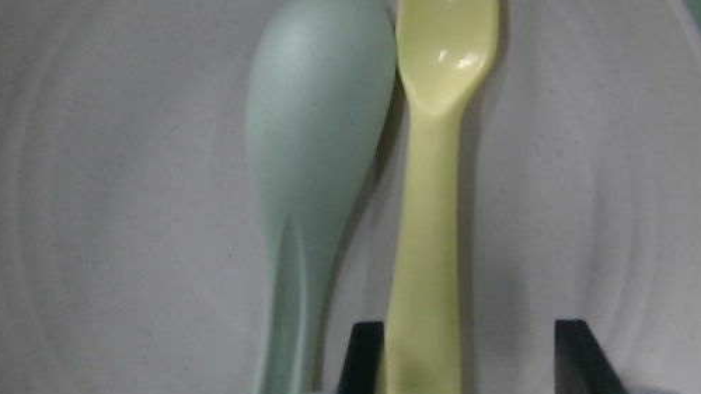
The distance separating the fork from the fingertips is 8.4 cm.
